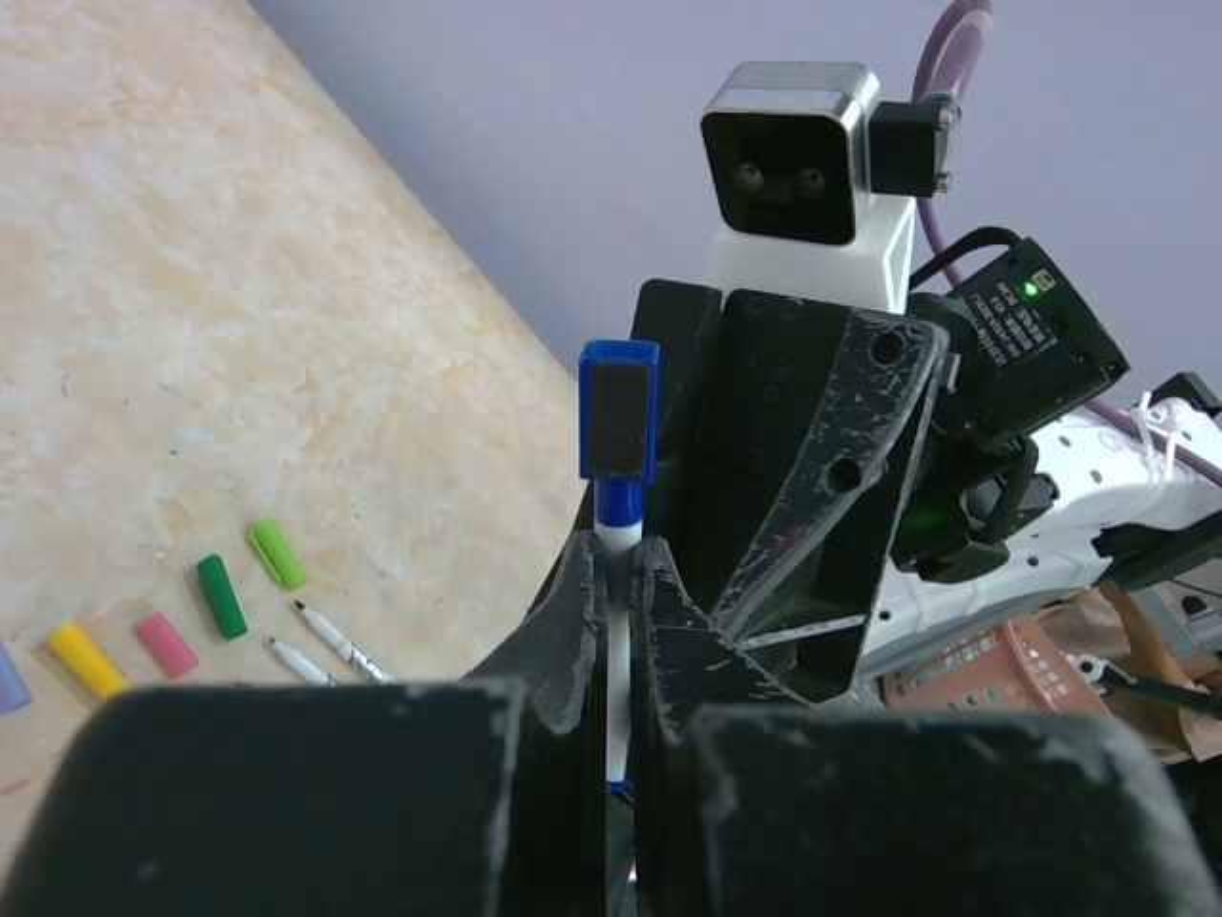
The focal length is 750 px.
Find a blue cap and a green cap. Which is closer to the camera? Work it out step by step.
Blue cap: at (14, 696), depth ≈ 28.5 cm
Green cap: at (270, 543), depth ≈ 40.1 cm
Compare the depths: 28.5 < 40.1
Answer: blue cap
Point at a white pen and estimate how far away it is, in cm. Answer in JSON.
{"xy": [319, 625], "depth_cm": 40.0}
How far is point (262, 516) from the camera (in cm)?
41.6
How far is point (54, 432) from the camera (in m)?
0.356
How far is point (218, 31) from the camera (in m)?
0.627
